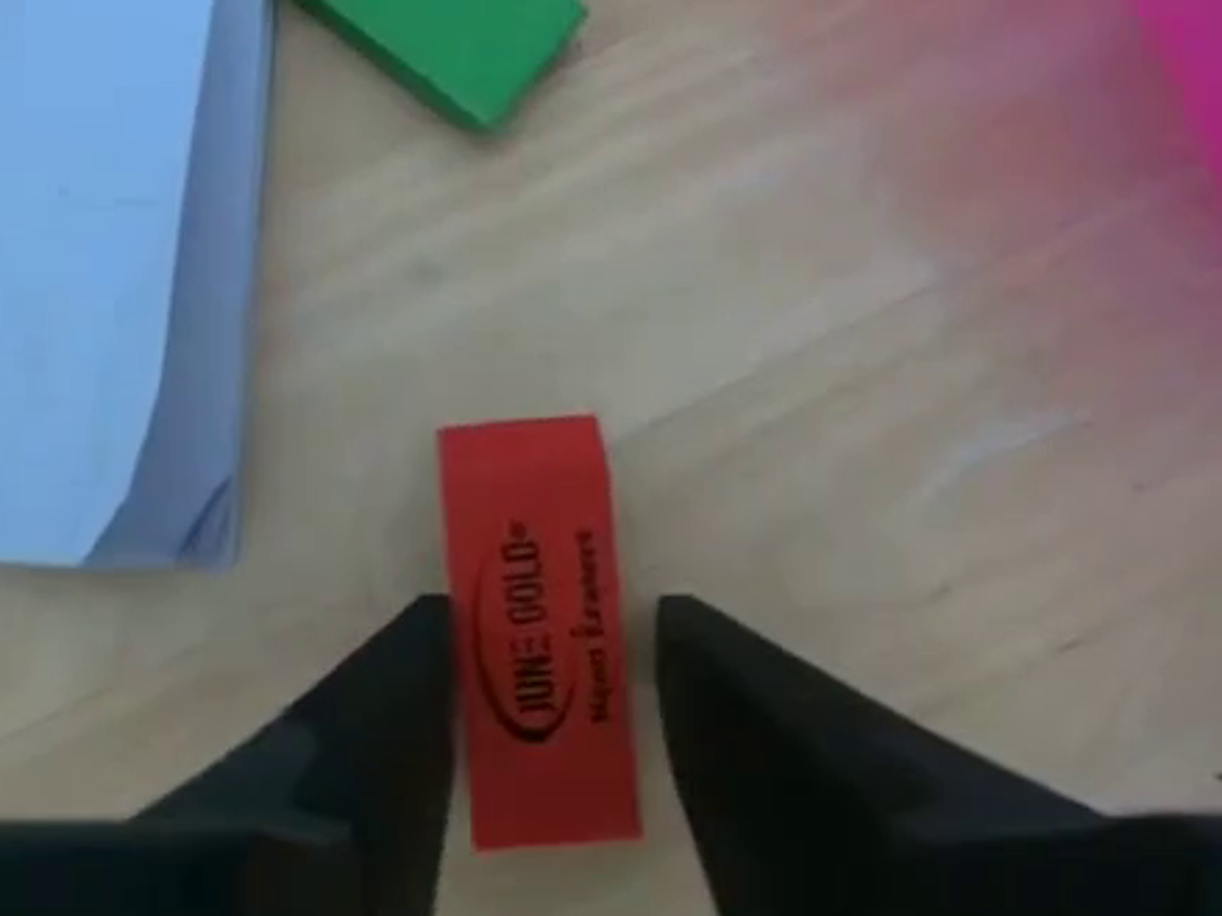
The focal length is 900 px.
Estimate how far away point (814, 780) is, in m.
0.067
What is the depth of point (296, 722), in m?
0.073
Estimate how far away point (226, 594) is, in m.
0.112
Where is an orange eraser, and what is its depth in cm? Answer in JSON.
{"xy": [544, 633], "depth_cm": 9.9}
